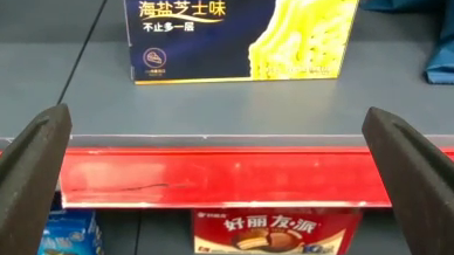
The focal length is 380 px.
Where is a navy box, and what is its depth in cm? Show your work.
Location: (247, 7)
Opposite edges: (125, 6), (359, 0)
Span in the image = √((359 - 125)² + (6 - 0)²) = 234 px
Real span ≈ 17.1 cm
Depth = focal length · real span / span in the image = 380 · 17.1 / 234 = 27.8 cm
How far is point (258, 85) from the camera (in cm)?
30.4
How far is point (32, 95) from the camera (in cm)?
29.1
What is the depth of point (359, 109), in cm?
28.0
